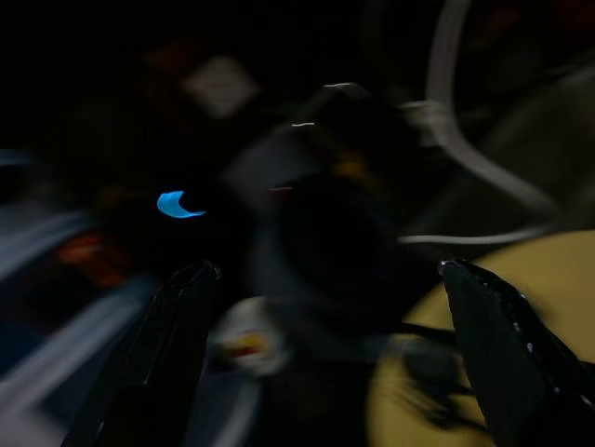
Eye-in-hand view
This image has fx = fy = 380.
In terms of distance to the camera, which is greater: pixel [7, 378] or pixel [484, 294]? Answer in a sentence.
Comparing pixel [7, 378] with pixel [484, 294], the object at greater depth is pixel [7, 378].
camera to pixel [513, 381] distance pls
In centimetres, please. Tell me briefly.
By my estimate, pixel [513, 381] is 7.3 centimetres from the camera.
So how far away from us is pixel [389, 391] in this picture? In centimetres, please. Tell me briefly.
The depth at pixel [389, 391] is 27.6 centimetres.
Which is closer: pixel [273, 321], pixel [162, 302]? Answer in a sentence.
Between pixel [273, 321] and pixel [162, 302], the one that comes first in depth is pixel [162, 302].
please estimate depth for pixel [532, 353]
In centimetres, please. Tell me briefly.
The camera is separated from pixel [532, 353] by 6.9 centimetres.
